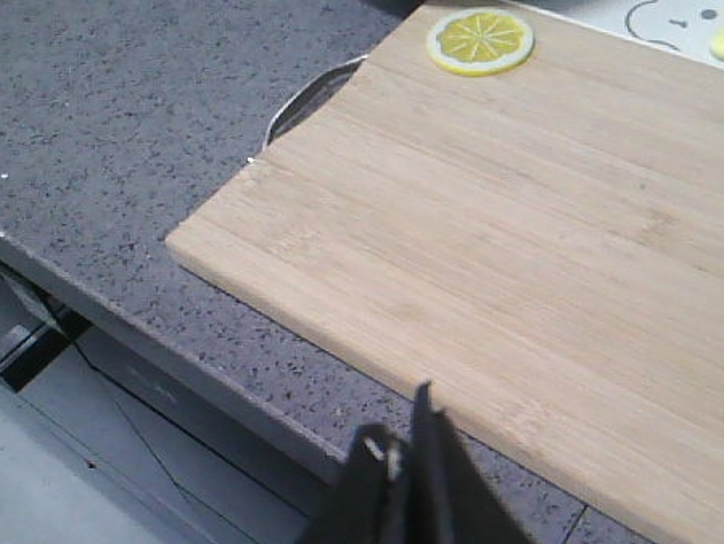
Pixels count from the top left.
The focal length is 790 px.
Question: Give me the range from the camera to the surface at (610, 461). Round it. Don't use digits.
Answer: twenty-eight centimetres

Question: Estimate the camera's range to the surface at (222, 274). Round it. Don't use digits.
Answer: thirty-six centimetres

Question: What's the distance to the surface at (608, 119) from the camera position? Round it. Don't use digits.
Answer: thirty-nine centimetres

